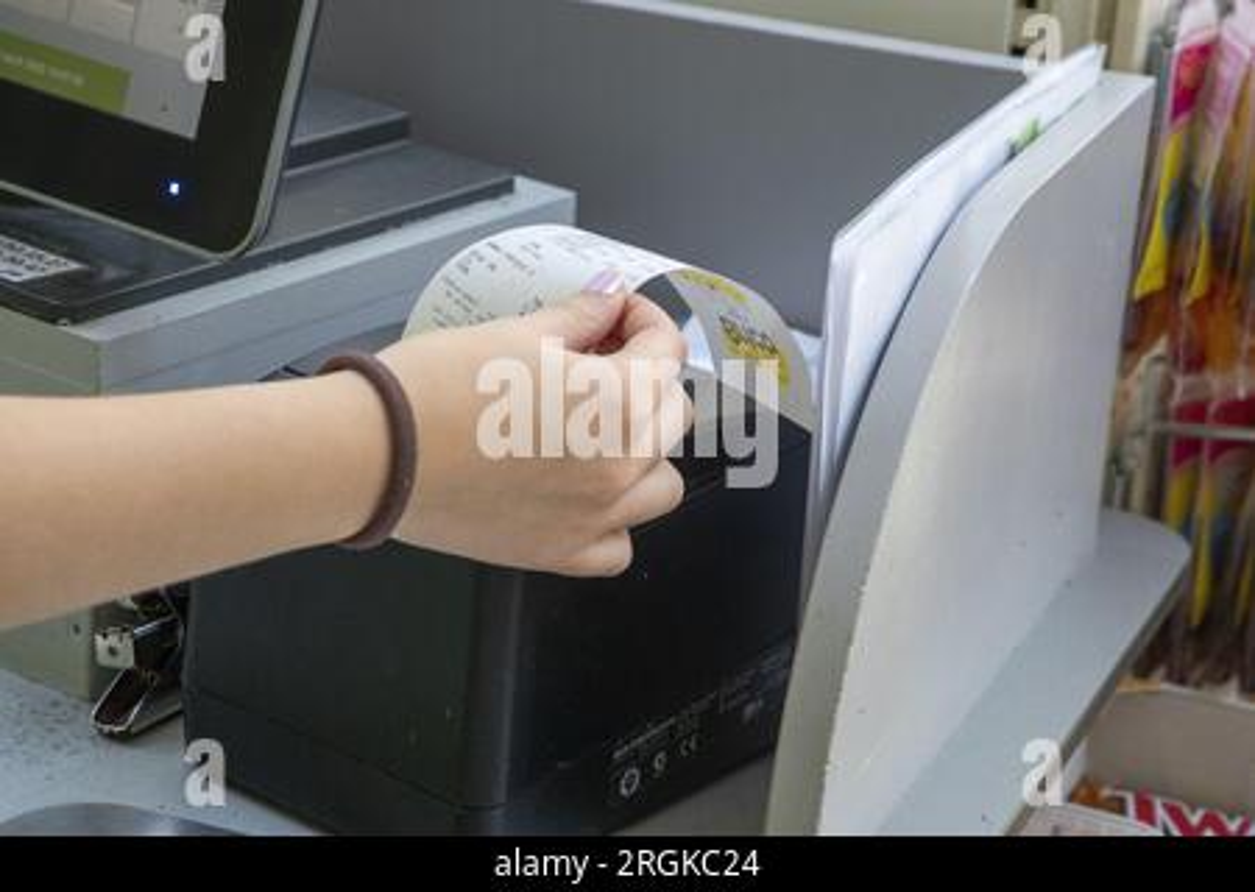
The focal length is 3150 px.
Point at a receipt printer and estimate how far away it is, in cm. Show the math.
Pixel: (508, 670)
Edges: (191, 726), (793, 625)
Size in the image = sqrt((793 - 191)**2 + (726 - 625)**2) = 610 px
Real size ~ 21.0 cm
Distance from the camera = focal length * real size / size in the image = 3150 * 21.0 / 610 = 108.4 cm
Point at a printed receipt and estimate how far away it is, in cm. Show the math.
Pixel: (648, 274)
Edges: (450, 263), (796, 344)
Size in the image = sqrt((796 - 450)**2 + (344 - 263)**2) = 355 px
Real size ~ 12.1 cm
Distance from the camera = focal length * real size / size in the image = 3150 * 12.1 / 355 = 107.4 cm
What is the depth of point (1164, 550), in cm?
131.9
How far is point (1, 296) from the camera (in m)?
1.127
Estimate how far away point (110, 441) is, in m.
0.931
